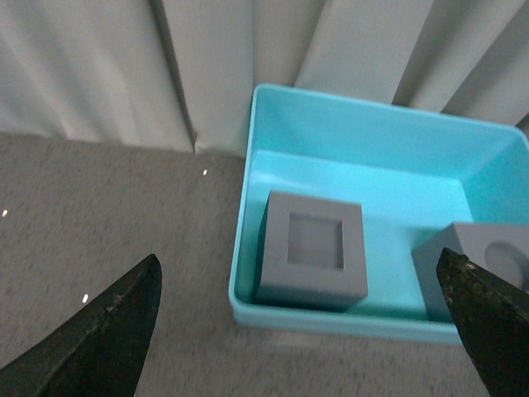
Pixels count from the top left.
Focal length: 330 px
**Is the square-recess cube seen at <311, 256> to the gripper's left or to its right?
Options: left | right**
right

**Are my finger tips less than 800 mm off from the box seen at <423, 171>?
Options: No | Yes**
Yes

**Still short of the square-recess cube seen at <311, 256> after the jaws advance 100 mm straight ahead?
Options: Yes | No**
Yes

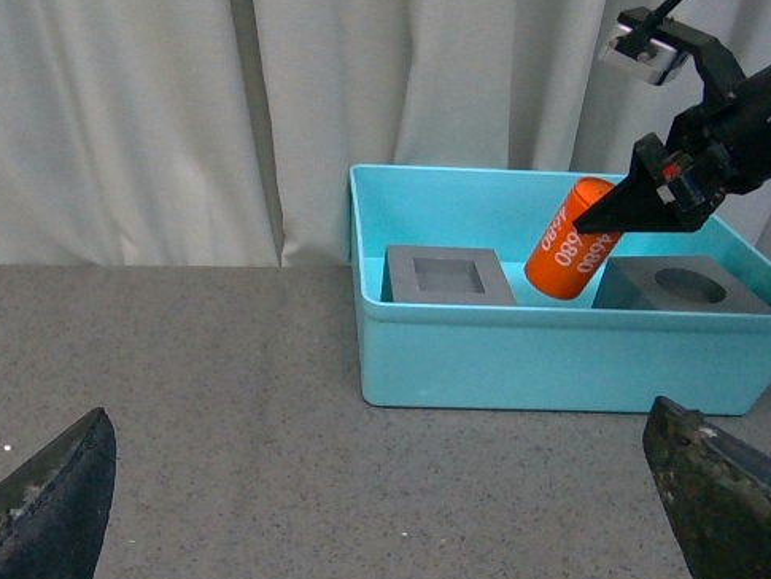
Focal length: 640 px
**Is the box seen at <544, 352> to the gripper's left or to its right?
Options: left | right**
right

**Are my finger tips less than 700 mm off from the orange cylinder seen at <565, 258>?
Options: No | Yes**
Yes

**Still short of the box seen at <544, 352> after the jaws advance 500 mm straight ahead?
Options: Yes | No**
No

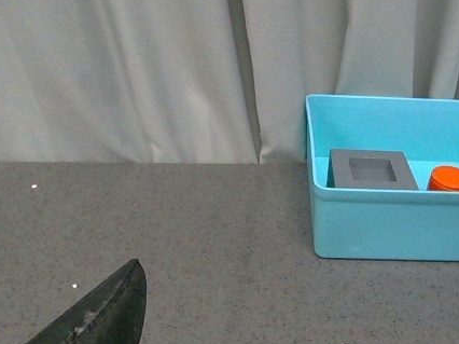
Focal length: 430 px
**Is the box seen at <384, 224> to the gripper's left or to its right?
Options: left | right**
right

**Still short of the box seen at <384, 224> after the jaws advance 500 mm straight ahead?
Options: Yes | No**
No

